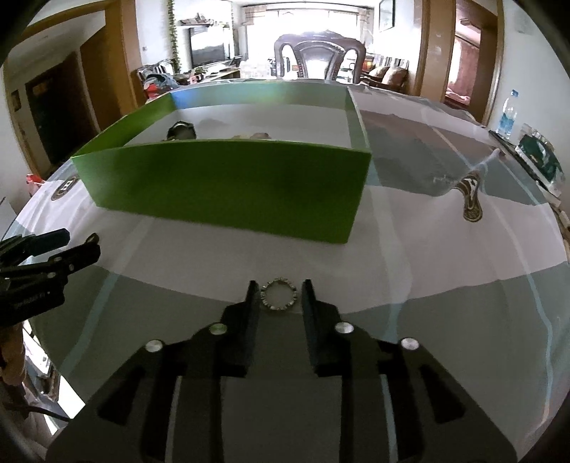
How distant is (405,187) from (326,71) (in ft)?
3.21

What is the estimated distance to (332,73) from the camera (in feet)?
2.77

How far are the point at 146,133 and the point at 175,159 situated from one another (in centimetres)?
20.5

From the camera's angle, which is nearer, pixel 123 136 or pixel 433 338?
pixel 433 338

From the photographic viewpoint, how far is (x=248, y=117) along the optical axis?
290 millimetres

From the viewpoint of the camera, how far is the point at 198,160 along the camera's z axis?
122mm

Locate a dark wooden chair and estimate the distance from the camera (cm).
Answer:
(319,53), 78.9 cm

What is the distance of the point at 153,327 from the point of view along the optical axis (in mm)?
113

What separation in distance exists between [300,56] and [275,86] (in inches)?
34.58

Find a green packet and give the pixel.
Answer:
(537, 156)

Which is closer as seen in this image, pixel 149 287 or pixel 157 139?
pixel 149 287

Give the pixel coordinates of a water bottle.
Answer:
[507, 114]

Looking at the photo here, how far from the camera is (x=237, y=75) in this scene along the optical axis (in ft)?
12.78

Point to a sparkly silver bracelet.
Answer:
(278, 294)

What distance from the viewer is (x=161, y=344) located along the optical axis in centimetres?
6.4

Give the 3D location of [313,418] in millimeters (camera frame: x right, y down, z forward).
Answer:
(16, 96, 81)

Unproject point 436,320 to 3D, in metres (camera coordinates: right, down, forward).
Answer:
(0.103, 0.059, 0.110)

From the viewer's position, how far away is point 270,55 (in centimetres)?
425.2

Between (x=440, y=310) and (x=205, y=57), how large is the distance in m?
5.10

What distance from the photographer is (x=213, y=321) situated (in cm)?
11.9

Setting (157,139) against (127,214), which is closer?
(127,214)
